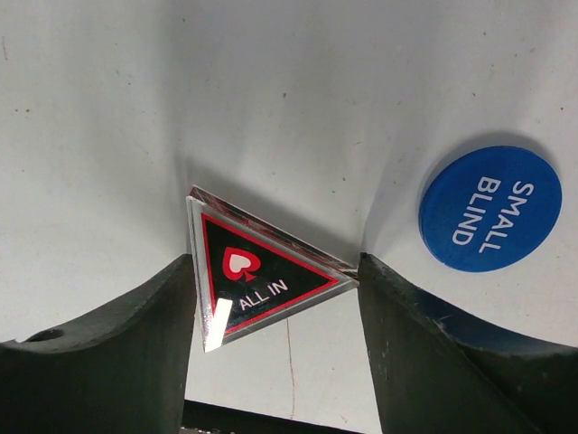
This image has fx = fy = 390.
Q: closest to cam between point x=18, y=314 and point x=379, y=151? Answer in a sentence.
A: It looks like point x=379, y=151 is nearer.
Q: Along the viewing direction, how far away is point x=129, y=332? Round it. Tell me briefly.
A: Close to 8 centimeters.
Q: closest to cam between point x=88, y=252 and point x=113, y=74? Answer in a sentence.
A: Point x=113, y=74 sits closer.
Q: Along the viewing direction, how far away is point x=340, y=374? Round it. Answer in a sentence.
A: That's 18 centimeters.
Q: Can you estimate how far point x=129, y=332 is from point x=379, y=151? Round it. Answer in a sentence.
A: I'd say 9 centimeters.
